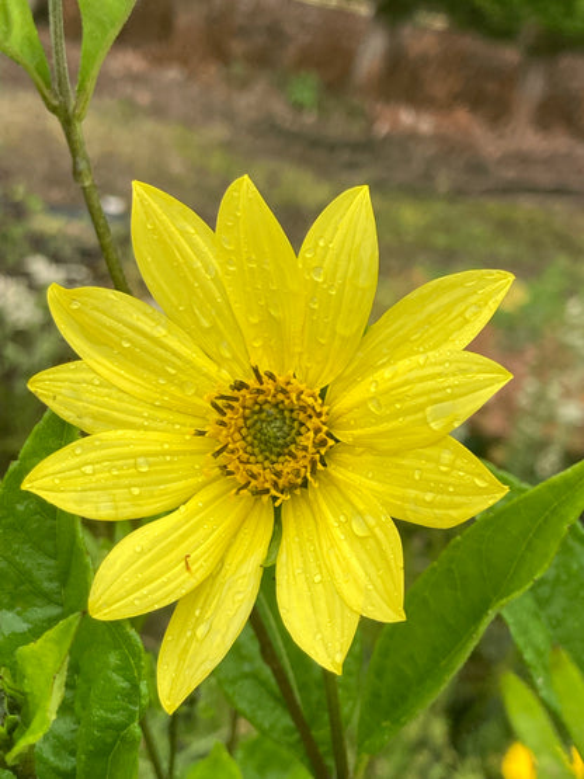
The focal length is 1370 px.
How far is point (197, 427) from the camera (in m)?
0.198
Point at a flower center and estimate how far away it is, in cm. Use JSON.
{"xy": [270, 434], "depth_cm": 20.4}
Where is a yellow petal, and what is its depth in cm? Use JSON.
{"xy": [214, 611], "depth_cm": 18.2}
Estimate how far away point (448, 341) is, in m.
0.180
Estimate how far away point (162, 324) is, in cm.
19.1
